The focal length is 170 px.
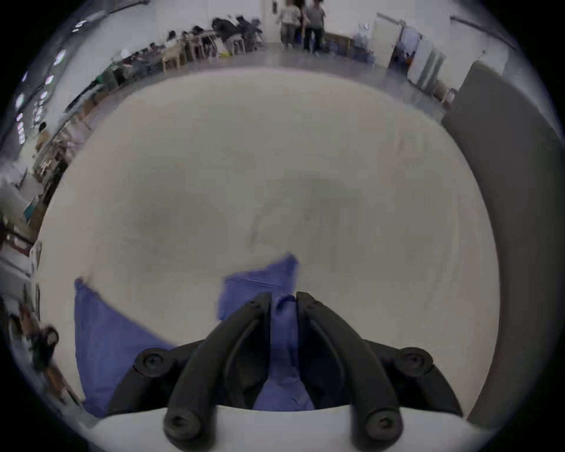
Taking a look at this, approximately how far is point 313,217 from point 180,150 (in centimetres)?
31.7

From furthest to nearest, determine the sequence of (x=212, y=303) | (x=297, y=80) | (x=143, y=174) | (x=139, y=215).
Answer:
(x=297, y=80) > (x=143, y=174) > (x=139, y=215) > (x=212, y=303)

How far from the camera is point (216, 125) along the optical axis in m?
0.336

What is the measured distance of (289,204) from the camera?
10.10 inches

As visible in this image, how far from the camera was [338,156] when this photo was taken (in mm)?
301

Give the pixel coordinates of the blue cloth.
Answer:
(282,335)

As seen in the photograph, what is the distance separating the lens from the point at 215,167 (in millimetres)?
280

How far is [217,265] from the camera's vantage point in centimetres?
21.8

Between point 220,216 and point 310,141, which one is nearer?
point 220,216

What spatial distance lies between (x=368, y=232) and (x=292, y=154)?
7.70 inches

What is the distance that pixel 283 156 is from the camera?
0.294 metres

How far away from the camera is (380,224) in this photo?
254mm

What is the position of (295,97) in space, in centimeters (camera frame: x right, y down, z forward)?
(3.8, -38.7, 40.4)

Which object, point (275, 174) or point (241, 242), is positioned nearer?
point (241, 242)

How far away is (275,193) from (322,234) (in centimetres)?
9.7

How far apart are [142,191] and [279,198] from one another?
0.281 m

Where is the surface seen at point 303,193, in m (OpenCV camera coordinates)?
(0.034, -0.052, 0.264)

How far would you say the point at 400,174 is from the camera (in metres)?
0.298
